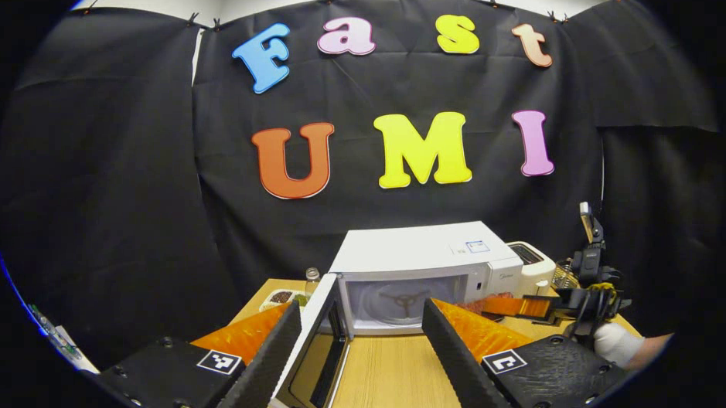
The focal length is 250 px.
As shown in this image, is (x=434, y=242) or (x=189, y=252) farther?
(x=189, y=252)

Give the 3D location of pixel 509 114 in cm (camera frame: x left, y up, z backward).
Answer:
(-55.3, 38.1, -75.9)

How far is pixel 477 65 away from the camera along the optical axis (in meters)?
0.734

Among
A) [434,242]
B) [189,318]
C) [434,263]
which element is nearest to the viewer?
[434,263]

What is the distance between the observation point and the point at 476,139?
797 mm

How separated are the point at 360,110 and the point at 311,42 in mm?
392

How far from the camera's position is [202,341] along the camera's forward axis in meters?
0.078

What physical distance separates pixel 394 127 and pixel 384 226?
0.391 m

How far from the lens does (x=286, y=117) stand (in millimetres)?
797

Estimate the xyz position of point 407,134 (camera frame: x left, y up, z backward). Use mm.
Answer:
(-155, 276, -816)

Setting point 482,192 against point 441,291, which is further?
point 482,192

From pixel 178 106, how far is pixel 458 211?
1136 mm

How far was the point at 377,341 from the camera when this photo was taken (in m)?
0.511

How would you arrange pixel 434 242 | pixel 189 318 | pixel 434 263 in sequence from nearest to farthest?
1. pixel 434 263
2. pixel 434 242
3. pixel 189 318

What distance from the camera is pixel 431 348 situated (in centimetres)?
46.5

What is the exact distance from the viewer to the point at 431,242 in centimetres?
55.2

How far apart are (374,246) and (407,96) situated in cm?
60.3

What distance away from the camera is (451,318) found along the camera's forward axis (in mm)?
113

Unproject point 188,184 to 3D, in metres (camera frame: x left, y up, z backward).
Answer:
(0.630, 0.074, -0.725)

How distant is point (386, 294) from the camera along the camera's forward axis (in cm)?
64.3

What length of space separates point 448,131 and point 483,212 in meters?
0.354

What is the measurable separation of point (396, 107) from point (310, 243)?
62.7 cm

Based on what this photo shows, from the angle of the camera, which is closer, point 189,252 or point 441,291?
point 441,291
